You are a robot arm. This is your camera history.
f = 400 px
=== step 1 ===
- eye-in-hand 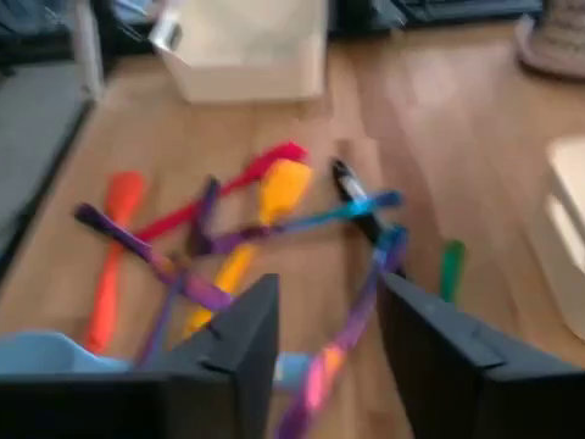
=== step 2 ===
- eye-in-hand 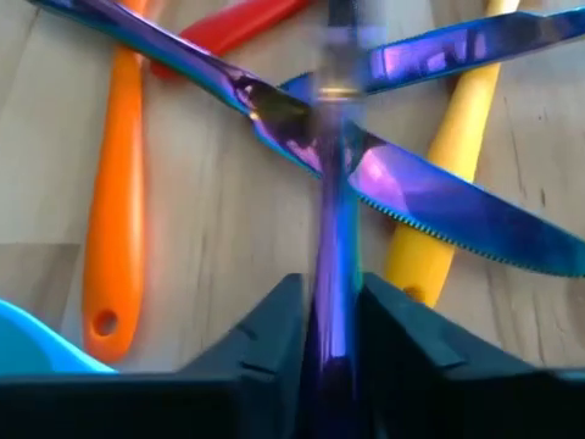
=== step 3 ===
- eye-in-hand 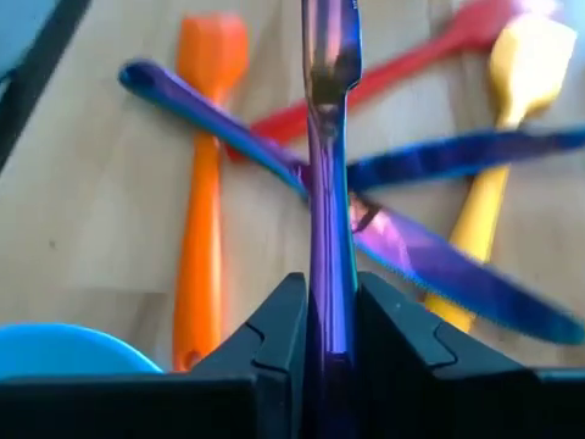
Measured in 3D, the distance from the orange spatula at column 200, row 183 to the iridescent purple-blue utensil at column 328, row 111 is 0.08 m.
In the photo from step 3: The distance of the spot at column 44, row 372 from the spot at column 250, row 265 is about 0.08 m.
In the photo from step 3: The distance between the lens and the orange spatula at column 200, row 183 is 0.17 m.
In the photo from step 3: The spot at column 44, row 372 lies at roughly 0.13 m from the camera.
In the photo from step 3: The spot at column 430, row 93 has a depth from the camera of 0.20 m.
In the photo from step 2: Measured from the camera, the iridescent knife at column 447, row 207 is 0.11 m away.
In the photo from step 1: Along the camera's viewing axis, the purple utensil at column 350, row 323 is 0.29 m out.
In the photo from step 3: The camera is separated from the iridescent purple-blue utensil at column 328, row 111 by 0.12 m.
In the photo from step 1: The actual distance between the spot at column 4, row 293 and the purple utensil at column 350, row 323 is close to 0.32 m.
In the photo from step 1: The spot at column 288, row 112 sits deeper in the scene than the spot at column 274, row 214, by 0.10 m.
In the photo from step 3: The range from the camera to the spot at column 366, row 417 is 0.08 m.
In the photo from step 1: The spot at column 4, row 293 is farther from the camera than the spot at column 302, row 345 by 0.06 m.
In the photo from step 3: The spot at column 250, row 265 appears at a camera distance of 0.16 m.
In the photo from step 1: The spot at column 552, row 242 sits 0.29 m from the camera.
